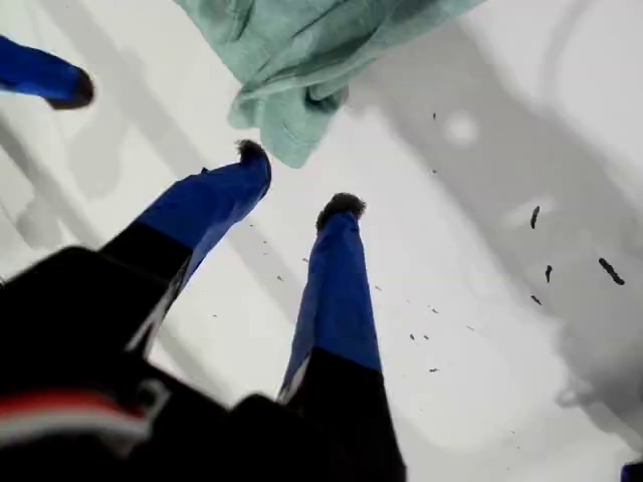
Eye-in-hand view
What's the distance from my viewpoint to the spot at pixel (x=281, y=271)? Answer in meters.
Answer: 0.323 m.
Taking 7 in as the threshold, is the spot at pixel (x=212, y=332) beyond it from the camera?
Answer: Yes.
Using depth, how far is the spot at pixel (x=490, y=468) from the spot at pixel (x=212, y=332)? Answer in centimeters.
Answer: 22.5 cm.
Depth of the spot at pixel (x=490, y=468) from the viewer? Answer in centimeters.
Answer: 32.4 cm.
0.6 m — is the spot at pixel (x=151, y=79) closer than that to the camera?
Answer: Yes.
